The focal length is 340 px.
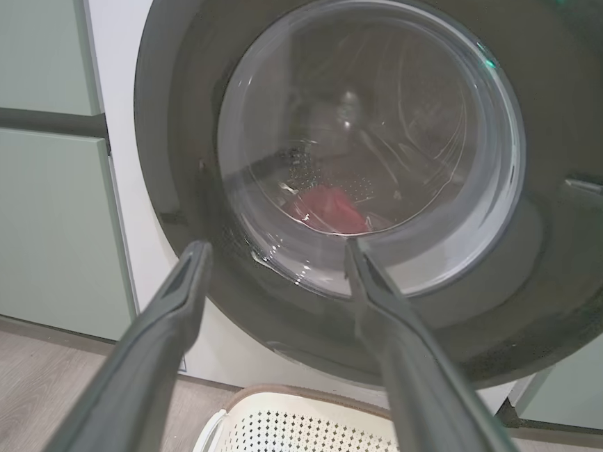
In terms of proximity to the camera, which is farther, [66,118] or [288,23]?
[66,118]

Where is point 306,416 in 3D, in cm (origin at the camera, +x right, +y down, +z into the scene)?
(0.7, 27.8, 51.6)

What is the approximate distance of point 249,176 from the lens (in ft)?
1.403

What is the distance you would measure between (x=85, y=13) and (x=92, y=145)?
152 millimetres

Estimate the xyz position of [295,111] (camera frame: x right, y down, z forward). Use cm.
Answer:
(-0.7, -13.1, 38.6)

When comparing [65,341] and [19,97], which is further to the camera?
[65,341]

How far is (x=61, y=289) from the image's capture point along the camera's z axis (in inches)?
22.76

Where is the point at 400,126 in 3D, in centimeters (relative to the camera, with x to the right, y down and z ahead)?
(10.8, -10.9, 37.6)

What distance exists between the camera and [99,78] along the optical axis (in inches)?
14.97

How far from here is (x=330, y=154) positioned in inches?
16.17

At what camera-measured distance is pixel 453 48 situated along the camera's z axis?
0.314 m

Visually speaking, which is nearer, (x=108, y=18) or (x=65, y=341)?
(x=108, y=18)

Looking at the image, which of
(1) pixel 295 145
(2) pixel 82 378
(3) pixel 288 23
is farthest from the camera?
(2) pixel 82 378

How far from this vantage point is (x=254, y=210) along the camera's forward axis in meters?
0.447

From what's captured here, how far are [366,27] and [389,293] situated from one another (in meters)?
0.321

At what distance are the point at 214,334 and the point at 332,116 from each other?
1.294 ft

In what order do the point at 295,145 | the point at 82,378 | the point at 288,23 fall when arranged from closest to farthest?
the point at 288,23
the point at 295,145
the point at 82,378

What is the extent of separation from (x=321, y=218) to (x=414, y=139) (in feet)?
0.499

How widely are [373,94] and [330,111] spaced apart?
0.163ft

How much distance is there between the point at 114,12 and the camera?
331 millimetres

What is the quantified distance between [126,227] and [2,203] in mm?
212

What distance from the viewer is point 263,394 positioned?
1.658 feet

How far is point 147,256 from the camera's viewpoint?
0.502 metres
